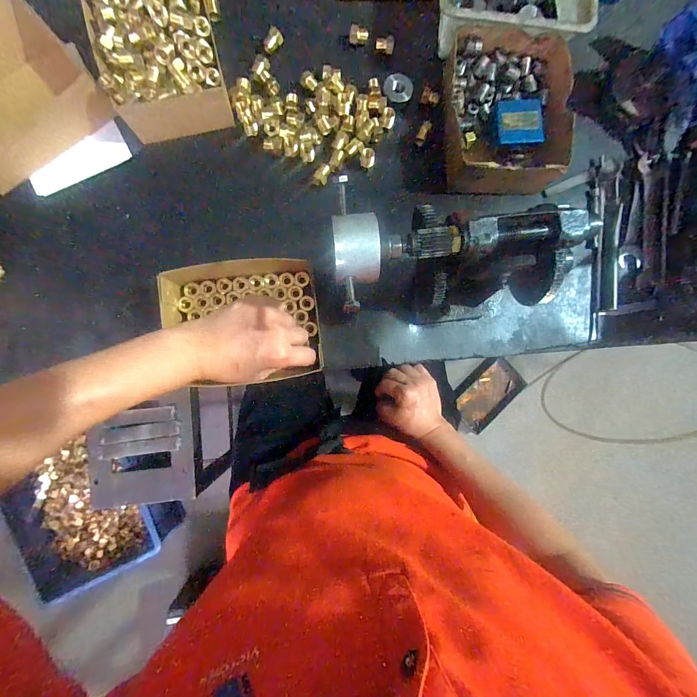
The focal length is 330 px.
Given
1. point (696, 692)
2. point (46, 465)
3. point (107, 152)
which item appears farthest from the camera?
point (46, 465)

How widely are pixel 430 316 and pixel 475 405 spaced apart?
71.4 cm

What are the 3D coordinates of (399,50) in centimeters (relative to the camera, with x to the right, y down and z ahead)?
(6.4, -37.3, 40.7)

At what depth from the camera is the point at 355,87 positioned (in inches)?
15.47

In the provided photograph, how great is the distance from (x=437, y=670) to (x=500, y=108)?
20.50 inches

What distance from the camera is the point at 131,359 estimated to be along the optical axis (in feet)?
0.825

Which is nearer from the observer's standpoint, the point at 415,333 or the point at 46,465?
the point at 415,333

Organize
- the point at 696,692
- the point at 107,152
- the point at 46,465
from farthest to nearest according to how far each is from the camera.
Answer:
the point at 46,465 > the point at 107,152 > the point at 696,692

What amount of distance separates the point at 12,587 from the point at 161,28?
3.924 ft

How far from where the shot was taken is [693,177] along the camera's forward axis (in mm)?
413

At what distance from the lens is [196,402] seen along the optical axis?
2.035ft

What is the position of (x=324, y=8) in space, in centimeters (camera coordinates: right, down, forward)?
(-2.9, -41.7, 39.9)

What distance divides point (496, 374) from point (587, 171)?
2.248ft

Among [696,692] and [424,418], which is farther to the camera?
[424,418]

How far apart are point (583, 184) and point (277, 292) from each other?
412 millimetres

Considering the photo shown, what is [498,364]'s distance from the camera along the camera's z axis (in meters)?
1.005

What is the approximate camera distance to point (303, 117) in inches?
15.17

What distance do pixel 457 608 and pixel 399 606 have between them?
3.6cm

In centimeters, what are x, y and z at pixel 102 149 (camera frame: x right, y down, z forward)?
(-29.7, -24.0, 39.2)

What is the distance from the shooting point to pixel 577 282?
41.6 centimetres

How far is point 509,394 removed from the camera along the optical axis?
1036mm

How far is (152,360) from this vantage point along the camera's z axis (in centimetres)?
25.8

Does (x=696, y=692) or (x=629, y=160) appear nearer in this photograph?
(x=696, y=692)
